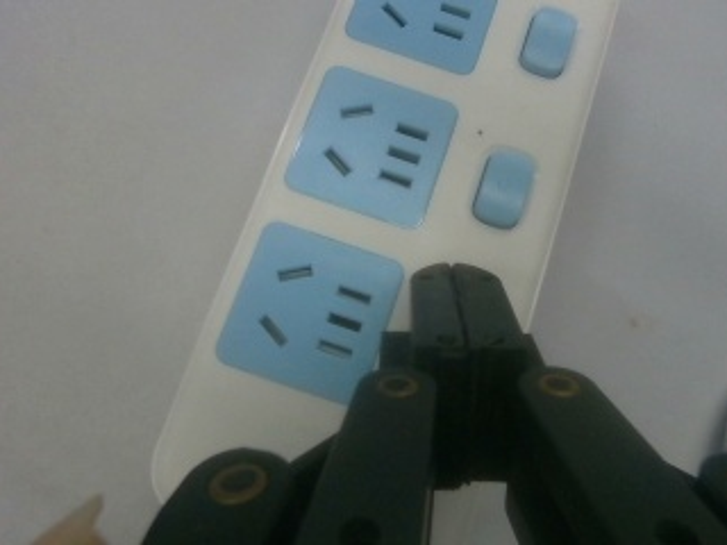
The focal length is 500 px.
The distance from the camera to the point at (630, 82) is 14.9 centimetres.
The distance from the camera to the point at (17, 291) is 14.3 centimetres.
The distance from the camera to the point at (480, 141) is 11.6 centimetres.
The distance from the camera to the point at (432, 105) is 11.8 centimetres.
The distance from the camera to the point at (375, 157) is 11.6 centimetres.
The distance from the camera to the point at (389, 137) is 11.7 centimetres.
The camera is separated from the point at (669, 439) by 13.1 centimetres.
